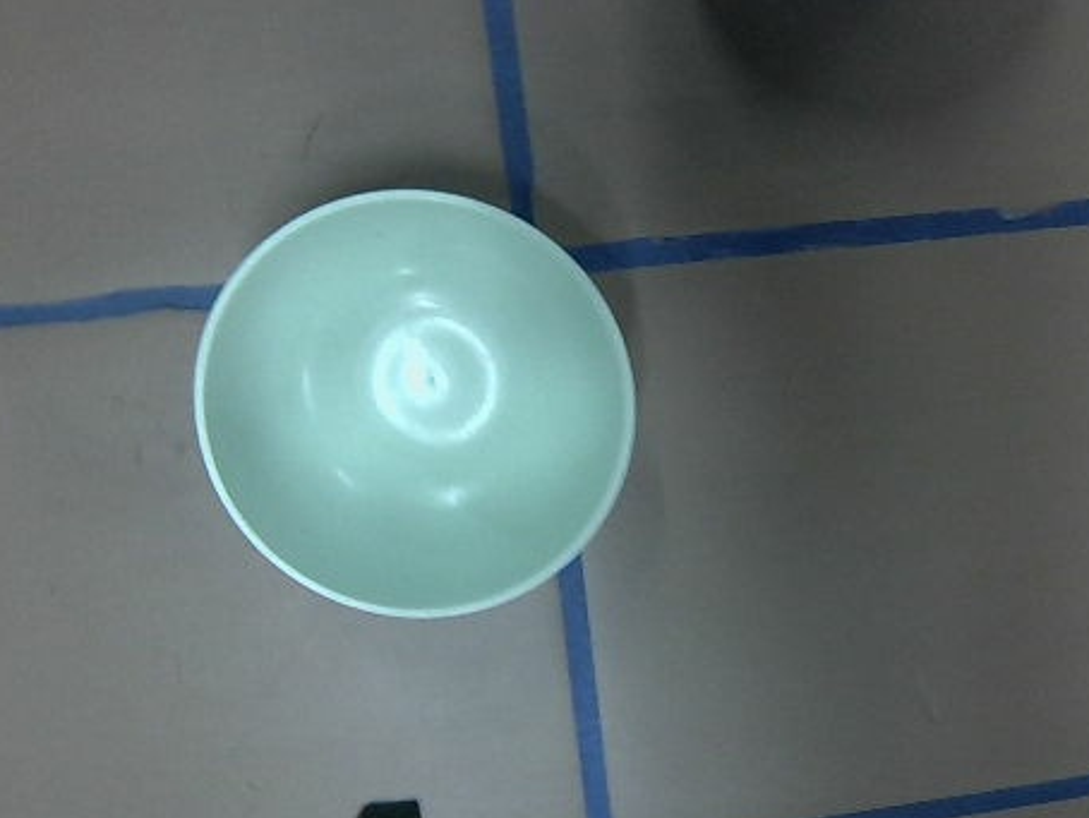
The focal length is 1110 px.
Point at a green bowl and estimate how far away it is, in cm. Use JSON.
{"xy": [416, 377], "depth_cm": 40.0}
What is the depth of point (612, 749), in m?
0.445
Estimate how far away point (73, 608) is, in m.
0.404
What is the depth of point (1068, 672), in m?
0.466
